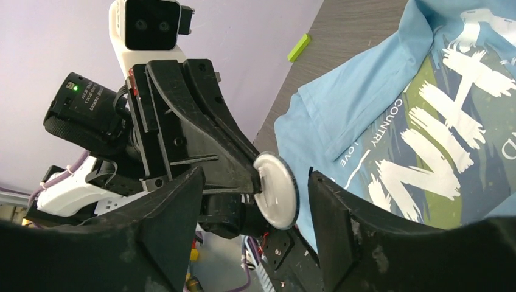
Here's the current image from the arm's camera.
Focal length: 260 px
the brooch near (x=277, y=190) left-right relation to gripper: right
